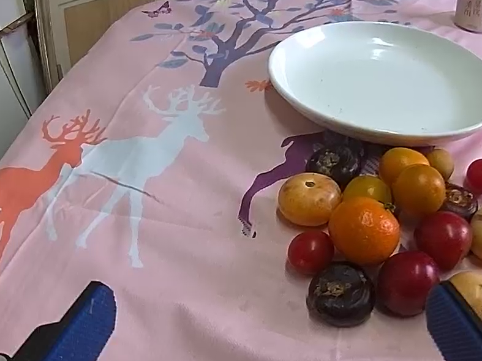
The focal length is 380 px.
Input: Which side of the white plate at <372, 82> would you tap to send it toward the middle of the picture, left or right?
Output: right
Input: If the orange at <365, 231> were pushed directly toward the centre of the photo, which way would it move in the image, left or right?
Output: left
Input: Looking from the bottom of the picture upward, is the orange at <365, 231> seen later than the dark wrinkled fruit at <341, 292>?
Output: yes
Input: Does a leftward nudge carry the orange at <365, 231> away from the centre or toward the centre of the image?
Output: toward the centre
